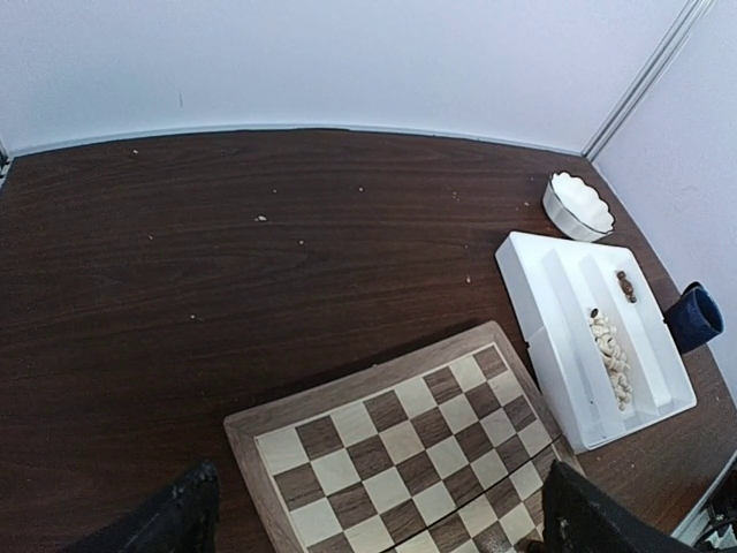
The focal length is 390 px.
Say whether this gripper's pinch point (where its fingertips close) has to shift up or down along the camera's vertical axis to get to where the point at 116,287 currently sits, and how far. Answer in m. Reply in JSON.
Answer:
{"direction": "up", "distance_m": 0.054}

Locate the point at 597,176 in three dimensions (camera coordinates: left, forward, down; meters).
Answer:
(-0.492, 0.753, -0.250)

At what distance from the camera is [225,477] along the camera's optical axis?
26.8 cm

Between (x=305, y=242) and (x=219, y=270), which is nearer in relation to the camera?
(x=219, y=270)

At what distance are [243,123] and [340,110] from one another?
0.497ft

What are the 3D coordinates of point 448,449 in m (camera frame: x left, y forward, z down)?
(-0.060, 0.308, 0.138)

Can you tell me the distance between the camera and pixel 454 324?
414 millimetres

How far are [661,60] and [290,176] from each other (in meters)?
0.813

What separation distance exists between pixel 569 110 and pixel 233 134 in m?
0.663

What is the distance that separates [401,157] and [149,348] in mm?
430

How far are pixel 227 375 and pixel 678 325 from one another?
0.644m

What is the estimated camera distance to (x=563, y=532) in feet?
0.255

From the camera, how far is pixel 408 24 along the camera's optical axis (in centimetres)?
46.3

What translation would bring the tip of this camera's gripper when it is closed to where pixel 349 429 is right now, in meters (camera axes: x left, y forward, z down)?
(0.024, 0.204, 0.060)

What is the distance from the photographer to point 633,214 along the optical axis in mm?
754

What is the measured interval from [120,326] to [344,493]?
0.249 meters

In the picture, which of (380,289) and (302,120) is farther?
(302,120)

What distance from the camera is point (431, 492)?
0.284 m

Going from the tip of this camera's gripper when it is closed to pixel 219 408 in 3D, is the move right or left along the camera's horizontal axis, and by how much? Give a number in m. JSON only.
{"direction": "left", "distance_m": 0.135}

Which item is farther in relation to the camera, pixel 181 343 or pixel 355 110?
pixel 355 110

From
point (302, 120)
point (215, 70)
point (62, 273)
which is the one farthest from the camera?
point (302, 120)

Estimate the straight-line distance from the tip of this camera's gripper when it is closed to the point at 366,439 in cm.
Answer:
21.5

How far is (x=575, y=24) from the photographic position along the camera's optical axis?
50.9cm

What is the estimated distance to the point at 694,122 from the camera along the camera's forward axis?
1.863 feet

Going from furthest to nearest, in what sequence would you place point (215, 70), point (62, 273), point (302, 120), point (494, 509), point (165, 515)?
point (302, 120), point (215, 70), point (62, 273), point (494, 509), point (165, 515)

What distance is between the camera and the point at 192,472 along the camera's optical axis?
82mm

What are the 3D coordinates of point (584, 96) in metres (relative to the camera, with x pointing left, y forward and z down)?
(-0.434, 0.669, -0.404)
